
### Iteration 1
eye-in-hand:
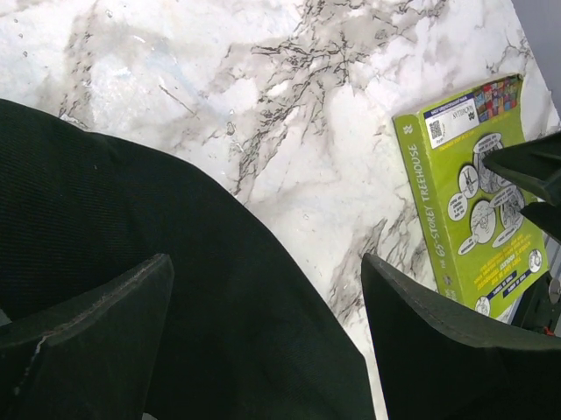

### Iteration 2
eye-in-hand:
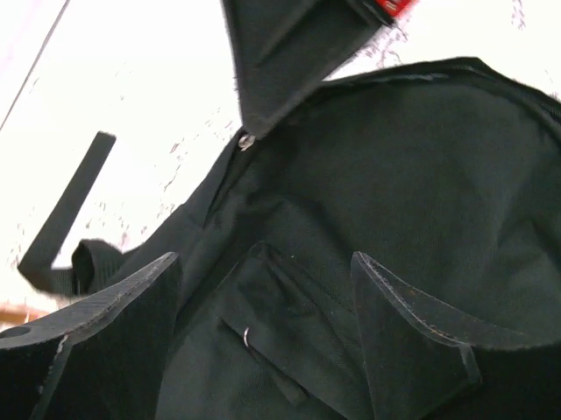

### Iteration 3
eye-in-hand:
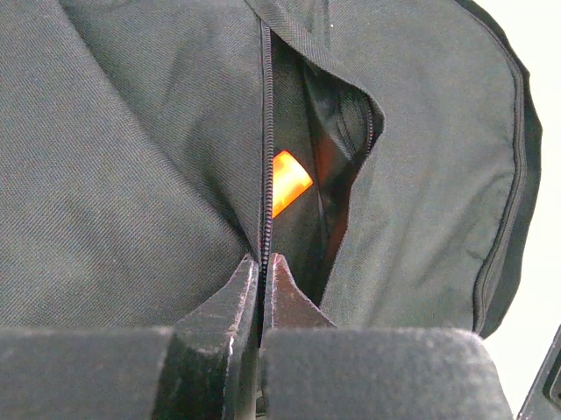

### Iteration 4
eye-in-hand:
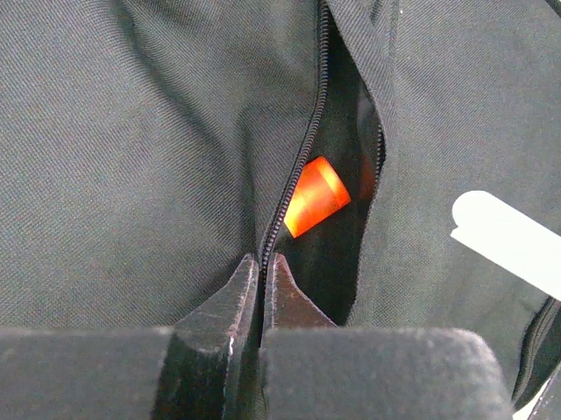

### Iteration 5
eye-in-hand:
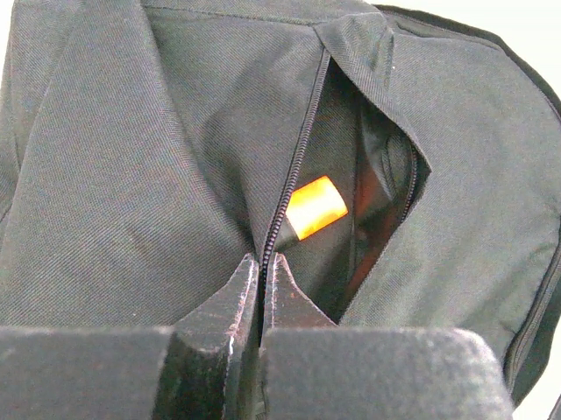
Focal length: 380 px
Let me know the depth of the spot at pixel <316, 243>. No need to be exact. About 21 centimeters from the camera.
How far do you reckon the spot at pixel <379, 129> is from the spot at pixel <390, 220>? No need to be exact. Just about 5 centimeters.
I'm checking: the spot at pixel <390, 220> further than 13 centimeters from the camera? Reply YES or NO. YES
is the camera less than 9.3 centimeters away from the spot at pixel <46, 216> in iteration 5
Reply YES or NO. NO
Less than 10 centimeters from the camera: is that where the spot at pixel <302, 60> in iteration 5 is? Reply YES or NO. NO
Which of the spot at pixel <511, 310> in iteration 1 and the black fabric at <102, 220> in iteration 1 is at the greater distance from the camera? The spot at pixel <511, 310> in iteration 1 lies farther out.
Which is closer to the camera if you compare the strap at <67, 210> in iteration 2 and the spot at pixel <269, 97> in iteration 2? The spot at pixel <269, 97> in iteration 2 is in front.
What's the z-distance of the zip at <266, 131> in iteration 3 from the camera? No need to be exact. About 16 centimeters from the camera.
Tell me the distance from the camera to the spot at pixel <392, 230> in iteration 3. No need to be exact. Depth: 24 centimeters.
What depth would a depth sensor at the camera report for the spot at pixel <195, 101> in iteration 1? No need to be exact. It's roughly 21 centimeters from the lens.
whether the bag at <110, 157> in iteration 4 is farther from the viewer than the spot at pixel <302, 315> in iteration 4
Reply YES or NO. YES
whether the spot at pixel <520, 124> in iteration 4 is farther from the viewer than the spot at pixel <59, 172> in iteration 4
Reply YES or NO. YES
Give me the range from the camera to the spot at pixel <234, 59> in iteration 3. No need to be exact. About 17 centimeters from the camera.
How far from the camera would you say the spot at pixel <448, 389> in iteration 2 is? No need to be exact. The camera is 7 centimeters from the spot at pixel <448, 389> in iteration 2.
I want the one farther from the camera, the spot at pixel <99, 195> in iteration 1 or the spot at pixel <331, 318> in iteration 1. The spot at pixel <331, 318> in iteration 1, I'd say.
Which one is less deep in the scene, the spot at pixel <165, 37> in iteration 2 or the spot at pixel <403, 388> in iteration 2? The spot at pixel <403, 388> in iteration 2 is in front.
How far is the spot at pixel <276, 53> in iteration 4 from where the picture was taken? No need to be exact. 17 centimeters from the camera.
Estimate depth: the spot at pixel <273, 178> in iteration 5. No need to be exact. About 16 centimeters from the camera.
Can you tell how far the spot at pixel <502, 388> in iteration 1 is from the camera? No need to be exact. Around 5 centimeters.
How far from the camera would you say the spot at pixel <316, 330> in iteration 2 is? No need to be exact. 23 centimeters or so.
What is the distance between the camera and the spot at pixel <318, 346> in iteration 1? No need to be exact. 21 centimeters from the camera.
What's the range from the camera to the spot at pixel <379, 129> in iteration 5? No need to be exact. Its depth is about 22 centimeters.
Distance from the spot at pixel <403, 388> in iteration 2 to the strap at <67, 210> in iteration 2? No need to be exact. About 39 centimeters, straight-line.
